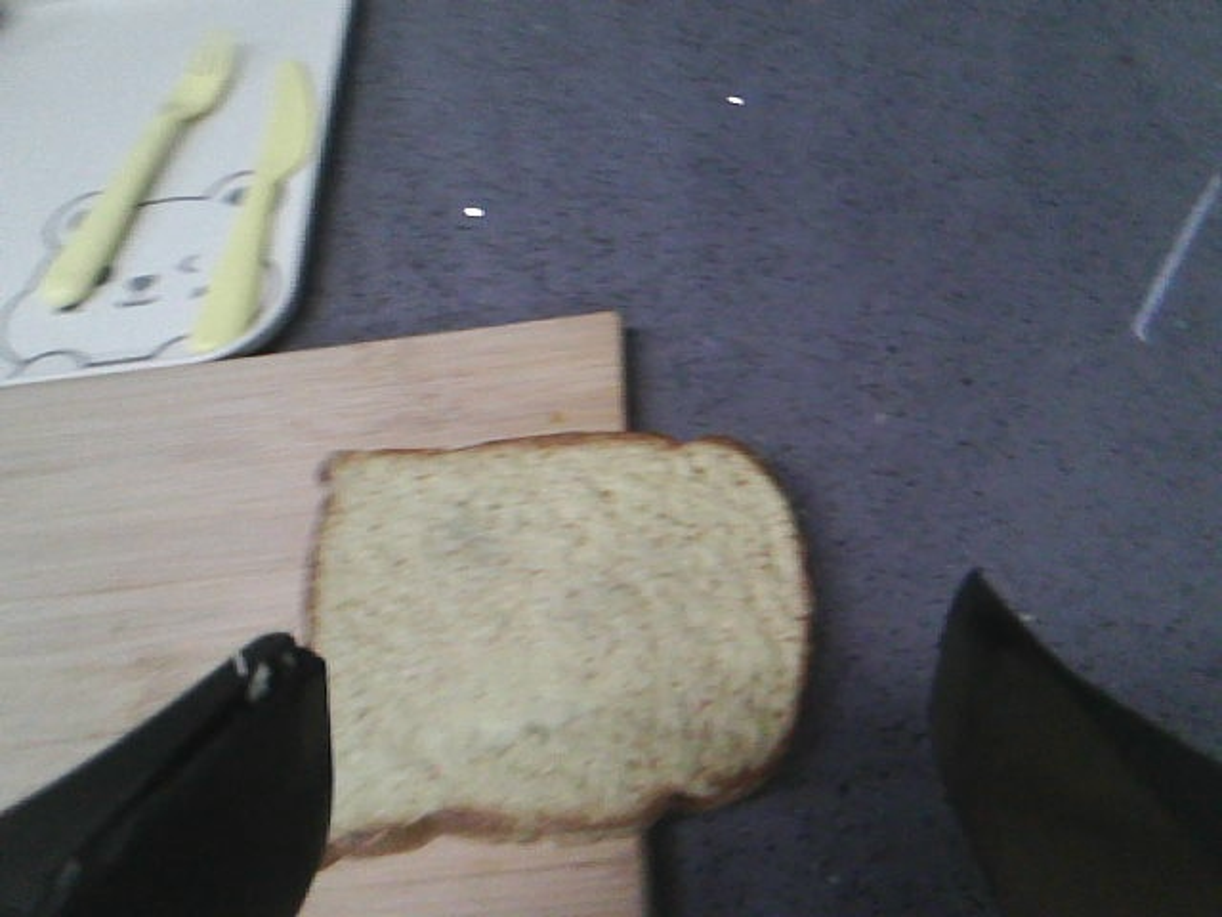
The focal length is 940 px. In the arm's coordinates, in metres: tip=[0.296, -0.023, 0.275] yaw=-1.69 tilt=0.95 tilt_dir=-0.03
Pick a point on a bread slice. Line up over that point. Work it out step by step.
Bread slice: at (558, 621)
Where the gripper would land: (711, 893)
Offset right in the image: about -0.035 m
Offset up in the image: about 0.063 m
Image right, in the arm's axes = (cos(yaw), sin(yaw)) = (cos(-1.69), sin(-1.69)) = (-0.119, -0.993)
Image up, in the arm's axes = (-sin(yaw), cos(yaw)) = (0.993, -0.119)
Move = offset right * image right + offset up * image up = -0.035 * (-0.119, -0.993) + 0.063 * (0.993, -0.119) = (0.067, 0.027) m
Goal = tip + move = (0.296, -0.023) + (0.067, 0.027) = (0.363, 0.004) m
Distance to move = sqrt(0.067^2 + 0.027^2) = 0.072 m
Lined up already (within 0.02 m)? 0.072 >= 0.02, so no
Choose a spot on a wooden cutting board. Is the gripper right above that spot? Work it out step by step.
Wooden cutting board: at (159, 488)
Where the gripper would land: (711, 893)
Offset right in the image: about -0.175 m
Offset up in the image: about 0.125 m
Image right, in the arm's axes = (cos(yaw), sin(yaw)) = (cos(-1.69), sin(-1.69)) = (-0.119, -0.993)
Image up, in the arm's axes = (-sin(yaw), cos(yaw)) = (0.993, -0.119)
Move = offset right * image right + offset up * image up = -0.175 * (-0.119, -0.993) + 0.125 * (0.993, -0.119) = (0.145, 0.159) m
Goal = tip + move = (0.296, -0.023) + (0.145, 0.159) = (0.441, 0.136) m
Distance to move = sqrt(0.145^2 + 0.159^2) = 0.215 m
Lined up (within 0.02 m)? 0.215 >= 0.02, so no
